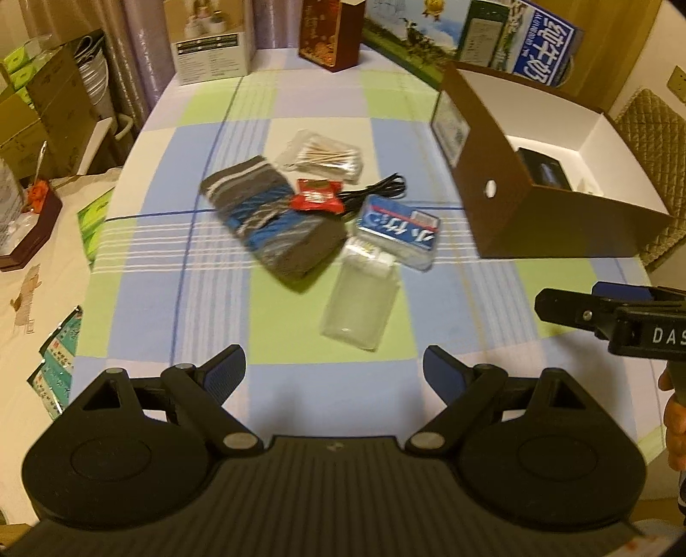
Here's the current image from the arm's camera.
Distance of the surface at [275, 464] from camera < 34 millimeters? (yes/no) No
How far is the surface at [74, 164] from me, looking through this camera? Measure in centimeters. About 77.8 centimeters
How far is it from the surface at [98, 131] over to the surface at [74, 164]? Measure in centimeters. About 23.9 centimeters
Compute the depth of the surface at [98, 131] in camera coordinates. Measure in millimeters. About 918 millimeters
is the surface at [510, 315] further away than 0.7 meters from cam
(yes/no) No
